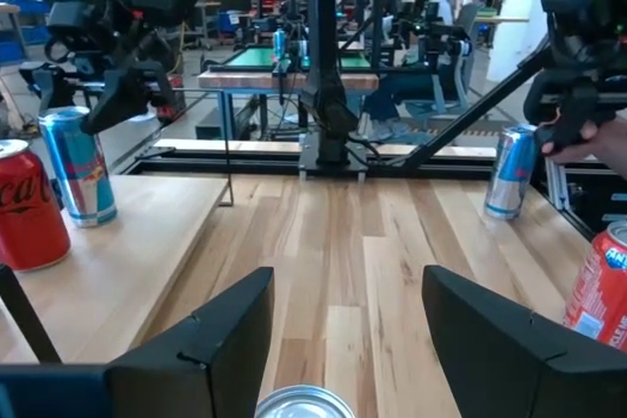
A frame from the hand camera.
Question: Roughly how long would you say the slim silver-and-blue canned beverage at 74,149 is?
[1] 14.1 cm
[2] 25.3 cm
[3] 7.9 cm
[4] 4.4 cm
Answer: [1]

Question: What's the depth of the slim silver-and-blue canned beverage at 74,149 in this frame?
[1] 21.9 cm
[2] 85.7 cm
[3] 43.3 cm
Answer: [3]

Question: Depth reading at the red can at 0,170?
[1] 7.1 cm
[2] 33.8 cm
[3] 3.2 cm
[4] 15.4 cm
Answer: [2]

